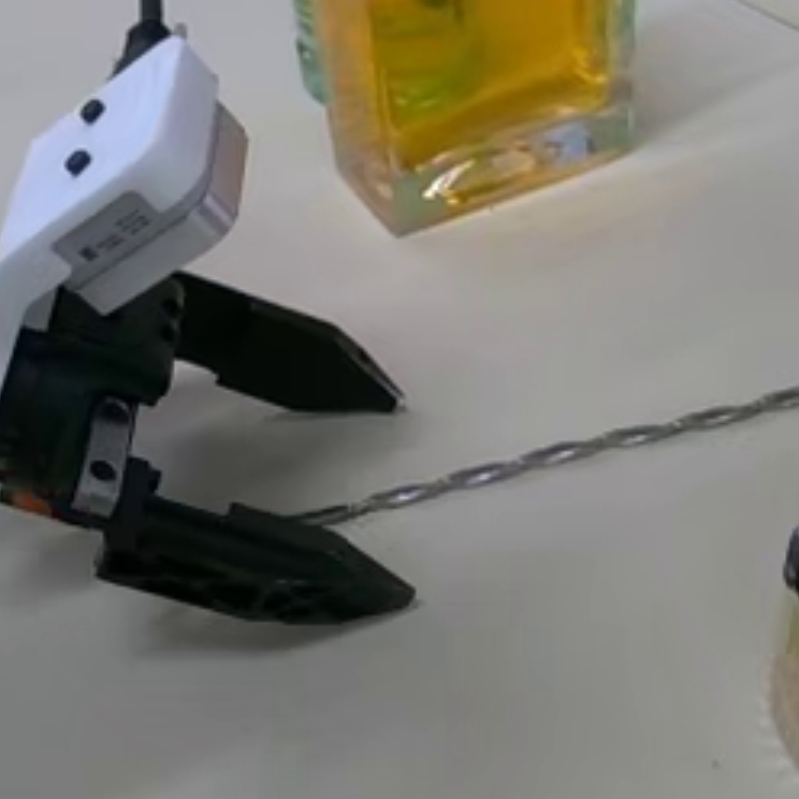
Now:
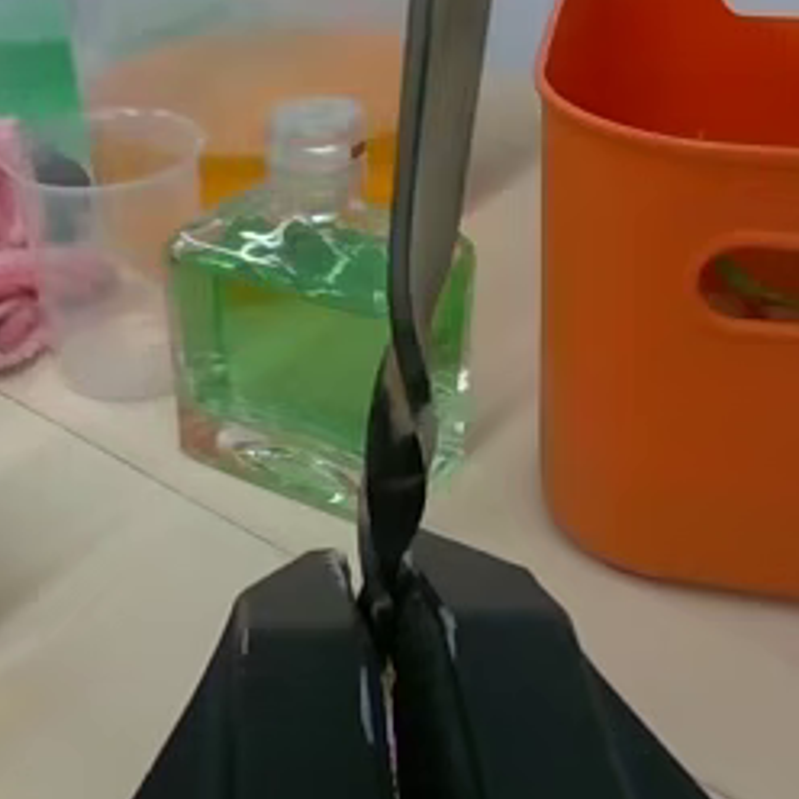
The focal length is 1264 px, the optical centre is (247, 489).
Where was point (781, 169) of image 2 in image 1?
out of view
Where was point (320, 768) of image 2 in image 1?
on the gripper
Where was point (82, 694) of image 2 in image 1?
[734, 194]
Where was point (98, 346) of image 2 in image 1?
out of view
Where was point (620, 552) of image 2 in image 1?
out of view
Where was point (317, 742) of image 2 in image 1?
on the gripper
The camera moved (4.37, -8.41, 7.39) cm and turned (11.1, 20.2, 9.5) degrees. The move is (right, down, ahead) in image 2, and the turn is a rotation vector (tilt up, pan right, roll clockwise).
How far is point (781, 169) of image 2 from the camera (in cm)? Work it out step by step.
In image 1: out of view, so can't triangulate
Depth by eye ≈ 28.2 cm
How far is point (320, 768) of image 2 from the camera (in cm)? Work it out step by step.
In image 1: it moves with the camera, so can't triangulate
Depth by eye ≈ 6.6 cm
